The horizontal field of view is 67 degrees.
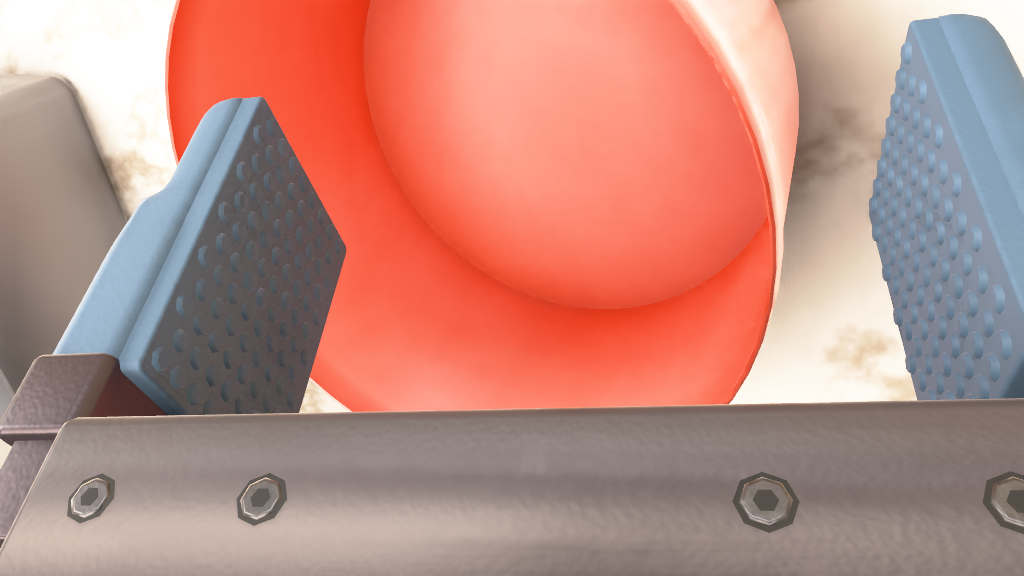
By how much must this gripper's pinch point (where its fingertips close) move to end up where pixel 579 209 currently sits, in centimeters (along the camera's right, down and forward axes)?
(1.0, -0.1, 10.3)

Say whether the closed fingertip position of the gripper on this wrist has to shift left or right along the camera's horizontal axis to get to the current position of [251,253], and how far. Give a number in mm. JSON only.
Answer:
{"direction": "left", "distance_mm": 50}

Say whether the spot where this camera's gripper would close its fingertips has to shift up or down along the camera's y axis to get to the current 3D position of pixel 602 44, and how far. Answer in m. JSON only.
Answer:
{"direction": "up", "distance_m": 0.041}

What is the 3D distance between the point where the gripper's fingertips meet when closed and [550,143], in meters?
0.10

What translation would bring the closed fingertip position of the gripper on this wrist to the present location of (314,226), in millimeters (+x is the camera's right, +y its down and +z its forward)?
(-46, 11, 9)

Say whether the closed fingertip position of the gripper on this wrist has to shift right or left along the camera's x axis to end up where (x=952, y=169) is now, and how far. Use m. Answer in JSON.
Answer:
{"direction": "right", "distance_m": 0.041}

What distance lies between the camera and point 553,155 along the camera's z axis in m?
0.23

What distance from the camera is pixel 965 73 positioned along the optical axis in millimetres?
95

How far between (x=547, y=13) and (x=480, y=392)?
10.6cm

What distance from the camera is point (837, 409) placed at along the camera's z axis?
0.211 feet

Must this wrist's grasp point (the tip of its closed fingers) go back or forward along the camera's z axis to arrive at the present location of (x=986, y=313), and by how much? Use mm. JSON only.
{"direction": "back", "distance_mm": 47}

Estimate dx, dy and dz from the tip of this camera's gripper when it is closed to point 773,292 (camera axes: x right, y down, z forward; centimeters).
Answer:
(3.6, 2.3, 1.0)

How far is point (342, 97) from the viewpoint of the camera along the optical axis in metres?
0.23

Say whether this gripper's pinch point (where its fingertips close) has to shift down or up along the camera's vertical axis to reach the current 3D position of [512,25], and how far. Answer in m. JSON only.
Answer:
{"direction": "up", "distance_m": 0.049}

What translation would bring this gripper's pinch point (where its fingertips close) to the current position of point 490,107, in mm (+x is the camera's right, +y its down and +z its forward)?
(-17, -31, 98)

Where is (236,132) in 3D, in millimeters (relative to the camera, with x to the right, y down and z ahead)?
(-42, -24, 119)

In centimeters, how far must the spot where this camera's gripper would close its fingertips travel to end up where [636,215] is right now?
9.9

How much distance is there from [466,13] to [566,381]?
0.11 meters

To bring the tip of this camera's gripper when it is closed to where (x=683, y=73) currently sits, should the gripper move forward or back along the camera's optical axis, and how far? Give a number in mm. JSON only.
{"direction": "forward", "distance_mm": 68}

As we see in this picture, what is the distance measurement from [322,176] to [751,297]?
130 millimetres
